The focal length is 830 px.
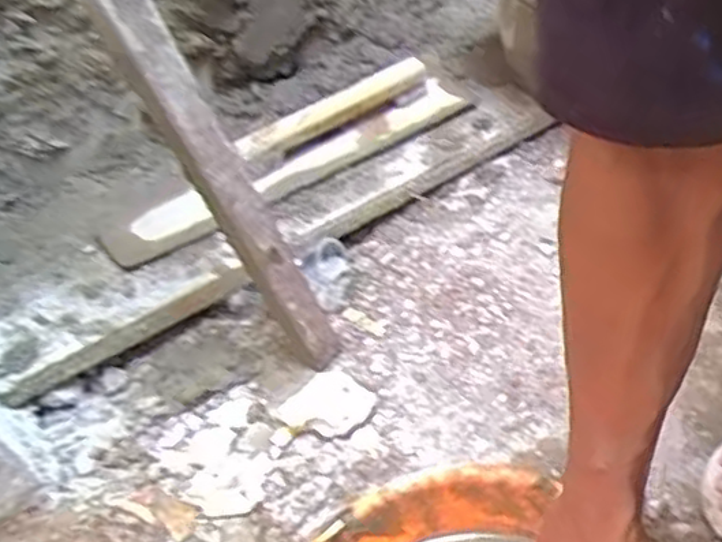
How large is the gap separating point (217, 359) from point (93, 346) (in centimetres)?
13.4

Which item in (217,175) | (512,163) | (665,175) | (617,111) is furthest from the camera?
(512,163)

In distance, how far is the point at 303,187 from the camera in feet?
3.530

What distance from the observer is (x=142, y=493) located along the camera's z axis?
0.880 metres

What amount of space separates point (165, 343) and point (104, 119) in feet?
1.173

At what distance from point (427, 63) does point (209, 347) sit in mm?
528

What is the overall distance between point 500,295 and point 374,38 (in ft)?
1.510

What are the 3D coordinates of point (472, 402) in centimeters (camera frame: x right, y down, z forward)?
(12.5, 14.6, 91.5)

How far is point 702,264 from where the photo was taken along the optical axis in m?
0.388

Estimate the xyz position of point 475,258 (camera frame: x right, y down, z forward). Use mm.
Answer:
(147, -16, 1054)

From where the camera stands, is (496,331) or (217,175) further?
(496,331)

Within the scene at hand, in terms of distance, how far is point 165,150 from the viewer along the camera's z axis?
1274 millimetres

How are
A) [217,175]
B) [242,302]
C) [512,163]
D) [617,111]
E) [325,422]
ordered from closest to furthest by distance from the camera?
[617,111] < [217,175] < [325,422] < [242,302] < [512,163]

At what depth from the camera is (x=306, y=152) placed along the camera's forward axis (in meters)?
1.086

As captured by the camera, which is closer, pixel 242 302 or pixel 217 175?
pixel 217 175

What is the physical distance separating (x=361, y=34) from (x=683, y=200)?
933 mm

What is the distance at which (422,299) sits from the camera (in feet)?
3.357

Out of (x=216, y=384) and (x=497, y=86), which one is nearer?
(x=216, y=384)

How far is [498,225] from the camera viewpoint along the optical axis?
1084 mm

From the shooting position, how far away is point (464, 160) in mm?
1117

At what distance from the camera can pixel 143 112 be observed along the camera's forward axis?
1209 mm

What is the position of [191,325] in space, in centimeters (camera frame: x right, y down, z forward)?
(-19.3, 6.4, 100.3)

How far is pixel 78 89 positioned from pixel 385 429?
1.921 ft
